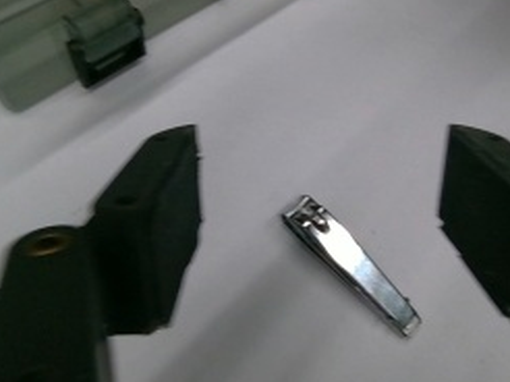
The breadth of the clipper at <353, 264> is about 0.4 inches.
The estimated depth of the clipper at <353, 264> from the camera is 5.9 inches.
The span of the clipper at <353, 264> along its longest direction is 2.2 inches.
